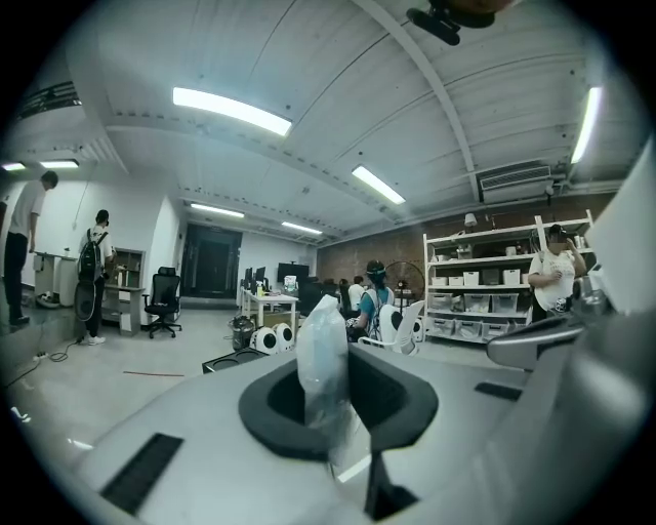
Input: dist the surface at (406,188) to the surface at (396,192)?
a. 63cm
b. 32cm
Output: a. 63cm
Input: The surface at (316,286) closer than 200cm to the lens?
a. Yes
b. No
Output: b. No
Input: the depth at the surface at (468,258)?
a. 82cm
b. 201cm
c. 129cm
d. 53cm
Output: b. 201cm
